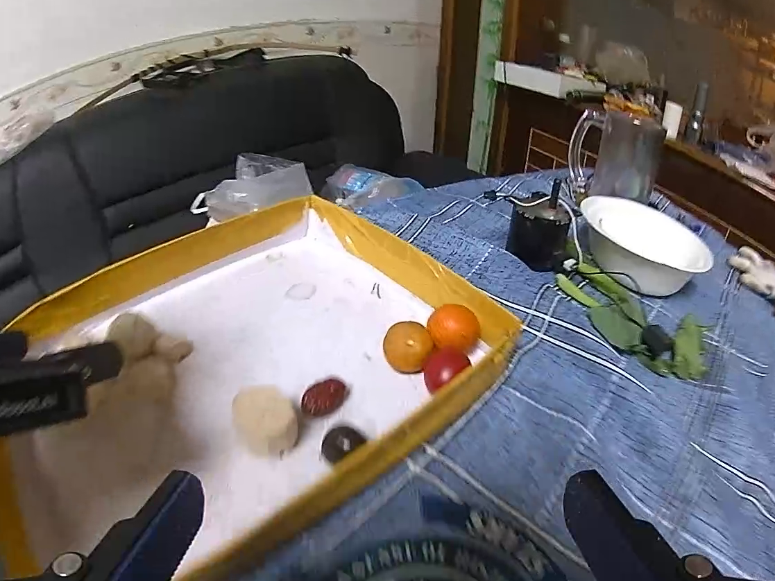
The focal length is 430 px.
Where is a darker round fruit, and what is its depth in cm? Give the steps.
Position in the image: (343, 443)
Edge pixels: (321, 455), (357, 430)
Size in pixels = √((357 - 321)² + (455 - 430)²) = 44 px
True size ≈ 2.3 cm
Distance = focal length · true size / size in pixels = 430 · 2.3 / 44 = 22.5 cm
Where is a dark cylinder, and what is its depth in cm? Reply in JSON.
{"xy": [537, 235], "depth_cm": 35.1}
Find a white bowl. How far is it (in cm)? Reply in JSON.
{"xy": [644, 242], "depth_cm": 38.9}
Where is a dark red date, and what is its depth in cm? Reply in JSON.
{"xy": [323, 396], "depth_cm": 24.1}
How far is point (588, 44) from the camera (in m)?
0.865
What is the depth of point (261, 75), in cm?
87.7
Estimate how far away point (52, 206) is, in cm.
66.9
